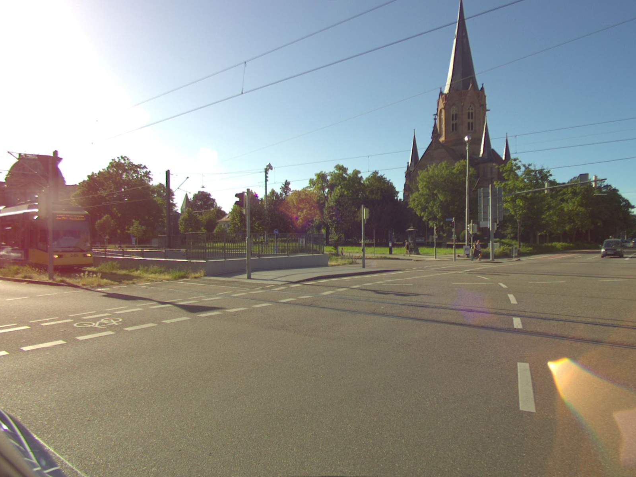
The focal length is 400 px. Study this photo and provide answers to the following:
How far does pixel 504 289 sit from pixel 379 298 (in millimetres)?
3757

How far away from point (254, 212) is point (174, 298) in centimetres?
4081

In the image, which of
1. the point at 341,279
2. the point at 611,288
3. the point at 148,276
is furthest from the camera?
the point at 148,276

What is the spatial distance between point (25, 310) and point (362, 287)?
828 centimetres

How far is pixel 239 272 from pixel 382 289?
7.98 m

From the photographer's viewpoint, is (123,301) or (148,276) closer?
(123,301)

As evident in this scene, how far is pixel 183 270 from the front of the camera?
17.2 m

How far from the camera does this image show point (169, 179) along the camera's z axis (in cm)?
3300

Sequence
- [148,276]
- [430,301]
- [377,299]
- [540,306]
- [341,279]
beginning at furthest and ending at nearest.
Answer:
1. [148,276]
2. [341,279]
3. [377,299]
4. [430,301]
5. [540,306]

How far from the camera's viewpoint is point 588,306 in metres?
7.92

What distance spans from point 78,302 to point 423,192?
62.7 m

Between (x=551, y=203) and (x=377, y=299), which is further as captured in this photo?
(x=551, y=203)

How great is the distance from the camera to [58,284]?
46.6 ft

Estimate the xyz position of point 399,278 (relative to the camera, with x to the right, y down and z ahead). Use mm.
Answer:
(3020, 1430, 14512)

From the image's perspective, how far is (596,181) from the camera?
2832 cm

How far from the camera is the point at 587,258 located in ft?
115

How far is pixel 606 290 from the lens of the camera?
33.6 feet

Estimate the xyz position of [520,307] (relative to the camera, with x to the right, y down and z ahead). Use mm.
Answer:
(4203, 1392, 8050)

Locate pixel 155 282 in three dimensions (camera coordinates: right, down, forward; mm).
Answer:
(-5858, 1559, 14595)

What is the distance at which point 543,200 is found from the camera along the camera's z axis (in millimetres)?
61458

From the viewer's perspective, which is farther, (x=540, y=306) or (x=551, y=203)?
(x=551, y=203)

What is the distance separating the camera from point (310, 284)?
12.8m

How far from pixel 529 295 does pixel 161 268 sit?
15.3m
